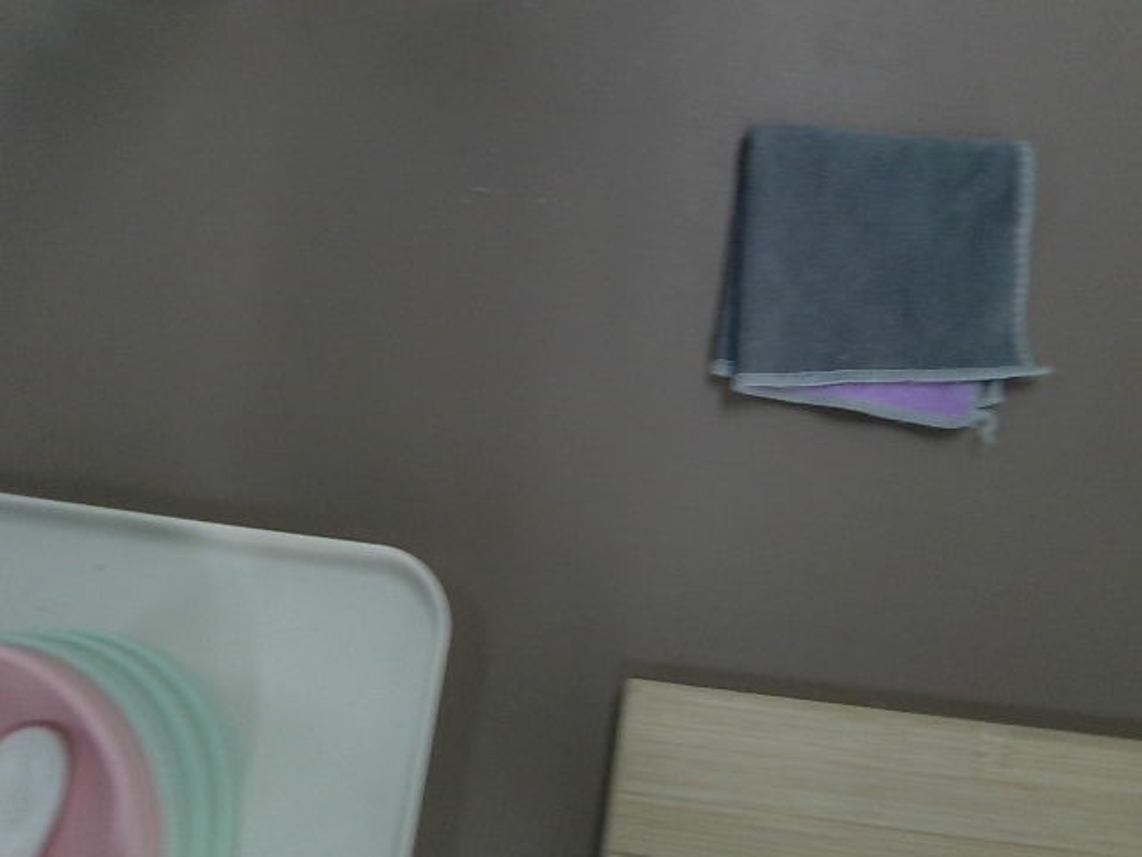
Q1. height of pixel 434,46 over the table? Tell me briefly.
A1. Its height is 0 cm.

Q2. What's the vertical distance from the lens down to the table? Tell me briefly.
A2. The camera is at 35 cm.

